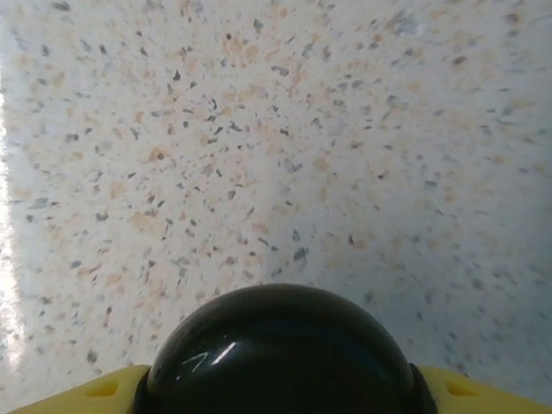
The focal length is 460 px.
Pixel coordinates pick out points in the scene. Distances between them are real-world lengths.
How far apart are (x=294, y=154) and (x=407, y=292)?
57mm

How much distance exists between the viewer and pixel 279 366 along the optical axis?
0.228ft

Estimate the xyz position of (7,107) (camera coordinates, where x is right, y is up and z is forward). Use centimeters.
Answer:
(-7.6, 2.8, 13.0)

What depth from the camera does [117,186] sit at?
0.442 feet

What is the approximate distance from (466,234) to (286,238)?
5.6 cm

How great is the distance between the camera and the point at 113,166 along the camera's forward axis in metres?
0.13

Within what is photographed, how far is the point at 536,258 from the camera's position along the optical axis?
0.14 m

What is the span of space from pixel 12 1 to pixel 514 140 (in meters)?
0.15

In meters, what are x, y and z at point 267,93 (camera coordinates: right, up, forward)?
(-0.002, 0.032, 0.132)

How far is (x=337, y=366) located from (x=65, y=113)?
10.6 centimetres

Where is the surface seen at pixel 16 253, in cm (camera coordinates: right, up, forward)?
(-7.8, -1.4, 13.7)

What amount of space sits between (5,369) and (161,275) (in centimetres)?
6.0

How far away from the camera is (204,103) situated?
13.2 centimetres

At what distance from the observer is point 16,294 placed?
0.455 feet

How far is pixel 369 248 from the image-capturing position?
14.1 centimetres

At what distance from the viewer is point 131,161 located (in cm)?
13.4

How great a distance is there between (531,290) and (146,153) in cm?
12.9

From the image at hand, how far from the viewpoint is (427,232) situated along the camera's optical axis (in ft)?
0.46
